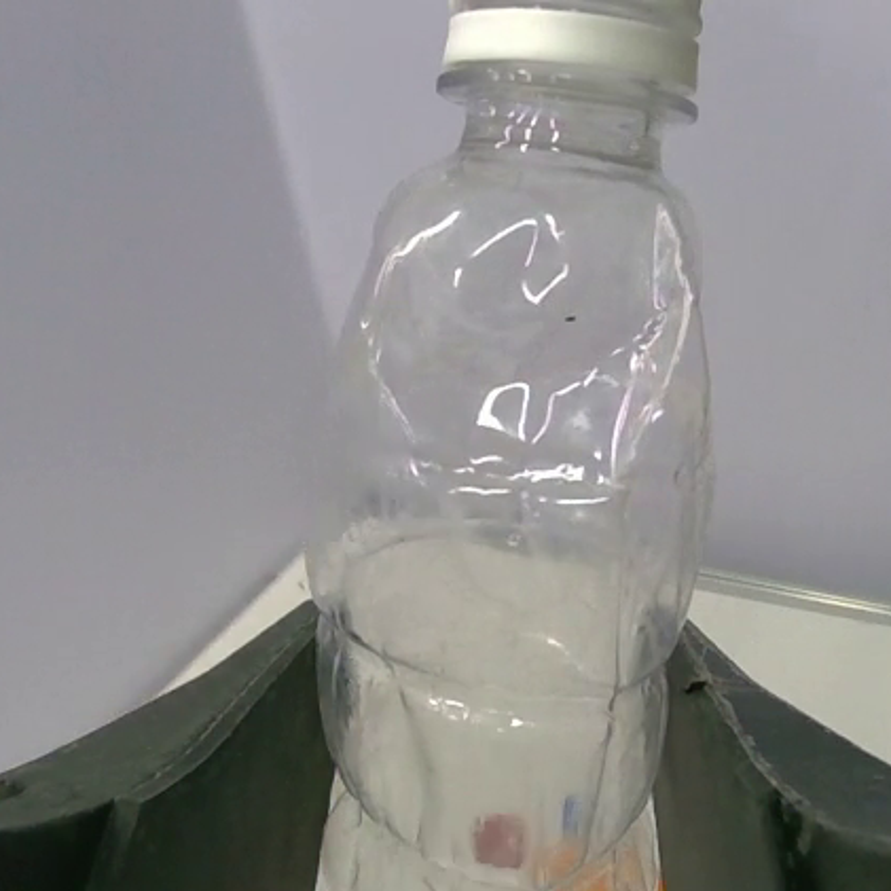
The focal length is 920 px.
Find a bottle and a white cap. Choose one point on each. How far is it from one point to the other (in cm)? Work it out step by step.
Bottle: pixel (502, 555), depth ≈ 10.1 cm
White cap: pixel (640, 43), depth ≈ 9.8 cm
Gap in the image plane ≈ 5.7 cm
Depth gap = 10.1 - 9.8 = 0.3 cm
Straight-line distance = sqrt(gap in the image plane^2 + depth gap^2) = sqrt(5.7^2 + 0.3^2) = 5.7 cm
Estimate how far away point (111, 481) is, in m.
0.79
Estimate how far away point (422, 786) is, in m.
0.11
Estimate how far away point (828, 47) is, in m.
0.64
